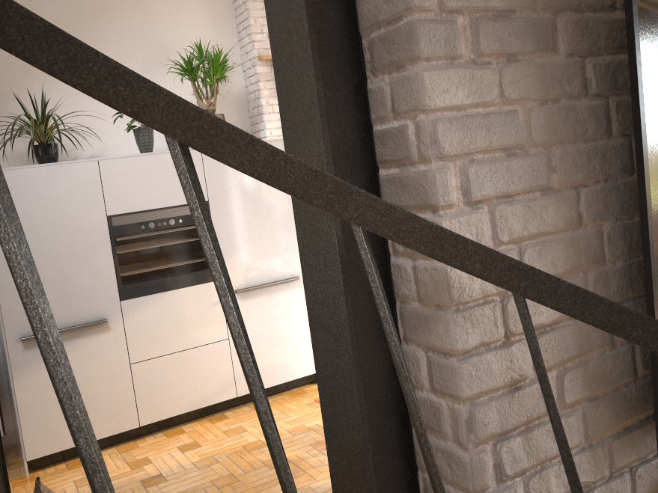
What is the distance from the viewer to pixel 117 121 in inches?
209

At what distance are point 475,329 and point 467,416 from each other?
13 centimetres

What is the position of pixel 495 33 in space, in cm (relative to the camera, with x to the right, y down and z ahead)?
(25, -33, 100)

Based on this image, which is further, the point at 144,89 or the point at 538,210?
the point at 538,210

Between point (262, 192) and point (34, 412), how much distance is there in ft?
7.19

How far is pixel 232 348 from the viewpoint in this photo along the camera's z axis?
503 cm

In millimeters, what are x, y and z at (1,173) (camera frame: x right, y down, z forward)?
(-303, -67, 605)

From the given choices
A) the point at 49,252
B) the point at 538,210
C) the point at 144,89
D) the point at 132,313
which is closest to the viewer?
the point at 144,89

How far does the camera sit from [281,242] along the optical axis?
521cm

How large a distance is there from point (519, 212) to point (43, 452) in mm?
4235

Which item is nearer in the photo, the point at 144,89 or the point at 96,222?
the point at 144,89

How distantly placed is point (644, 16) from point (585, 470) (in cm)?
74

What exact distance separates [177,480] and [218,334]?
47.8 inches

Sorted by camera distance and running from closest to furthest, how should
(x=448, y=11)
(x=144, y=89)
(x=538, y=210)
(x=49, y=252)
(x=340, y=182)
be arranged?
(x=144, y=89) → (x=340, y=182) → (x=448, y=11) → (x=538, y=210) → (x=49, y=252)

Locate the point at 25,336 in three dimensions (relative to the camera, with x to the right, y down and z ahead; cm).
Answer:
(-197, 58, 431)

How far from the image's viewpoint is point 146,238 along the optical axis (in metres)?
4.67

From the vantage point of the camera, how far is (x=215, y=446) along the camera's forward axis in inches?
175

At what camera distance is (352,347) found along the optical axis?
3.32ft

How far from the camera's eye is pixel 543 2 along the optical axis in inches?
41.3

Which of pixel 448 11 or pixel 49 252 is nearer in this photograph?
pixel 448 11

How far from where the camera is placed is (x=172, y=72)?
551cm

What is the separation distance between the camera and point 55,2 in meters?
5.03

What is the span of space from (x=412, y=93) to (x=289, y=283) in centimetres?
435
